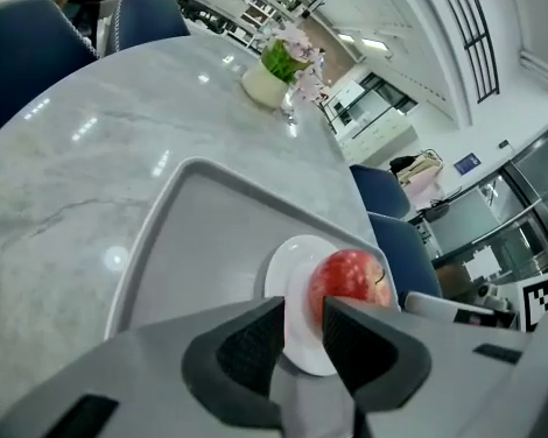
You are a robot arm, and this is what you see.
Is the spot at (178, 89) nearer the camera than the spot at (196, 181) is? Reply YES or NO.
NO
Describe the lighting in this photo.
The room is brightly lit, with ceiling lights overhead and glossy reflections on the tabletop.
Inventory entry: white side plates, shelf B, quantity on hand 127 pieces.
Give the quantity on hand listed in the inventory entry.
127 pieces
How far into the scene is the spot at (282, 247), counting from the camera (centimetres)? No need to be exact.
The spot at (282, 247) lies at roughly 18 cm from the camera.
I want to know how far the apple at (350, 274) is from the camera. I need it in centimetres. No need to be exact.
Looking through the camera, the apple at (350, 274) is about 13 cm away.
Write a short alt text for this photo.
A robot gripper reaches toward a red apple on a white plate, set on a gray tray on a marble-patterned table.
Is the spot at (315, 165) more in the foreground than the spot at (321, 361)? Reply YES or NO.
NO
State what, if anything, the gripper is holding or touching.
The gripper doesn't appear to be holding anything, though its fingers are in front of a plate with a red fruit on it.
